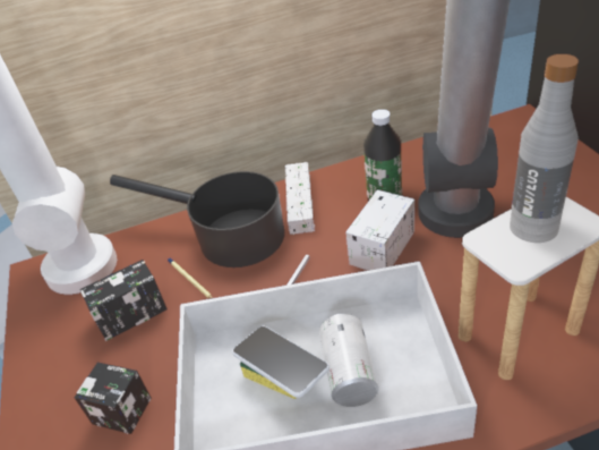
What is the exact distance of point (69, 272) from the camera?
107.9 centimetres

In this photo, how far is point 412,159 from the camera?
4.138 ft

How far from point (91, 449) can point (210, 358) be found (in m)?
0.211

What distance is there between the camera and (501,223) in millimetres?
781

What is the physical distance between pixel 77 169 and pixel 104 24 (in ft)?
1.063

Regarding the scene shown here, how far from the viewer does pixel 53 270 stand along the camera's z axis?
3.574 feet

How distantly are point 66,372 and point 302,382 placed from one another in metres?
0.408

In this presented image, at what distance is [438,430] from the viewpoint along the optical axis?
2.484 feet

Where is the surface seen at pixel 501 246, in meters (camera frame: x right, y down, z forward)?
(0.255, 0.027, 0.750)

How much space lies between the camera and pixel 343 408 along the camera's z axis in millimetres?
832

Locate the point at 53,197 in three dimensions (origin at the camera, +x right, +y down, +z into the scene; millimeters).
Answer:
(-409, -45, 983)

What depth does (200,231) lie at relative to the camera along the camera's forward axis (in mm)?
1049

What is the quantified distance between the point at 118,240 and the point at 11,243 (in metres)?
0.969

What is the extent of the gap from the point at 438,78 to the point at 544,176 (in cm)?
82.6

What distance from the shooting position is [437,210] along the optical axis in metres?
1.075

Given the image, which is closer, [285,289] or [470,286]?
[470,286]

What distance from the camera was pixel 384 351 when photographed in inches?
35.27

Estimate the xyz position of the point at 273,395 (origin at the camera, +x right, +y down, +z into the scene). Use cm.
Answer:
(-3.8, 24.9, 86.4)

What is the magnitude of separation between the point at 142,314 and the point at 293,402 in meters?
0.316
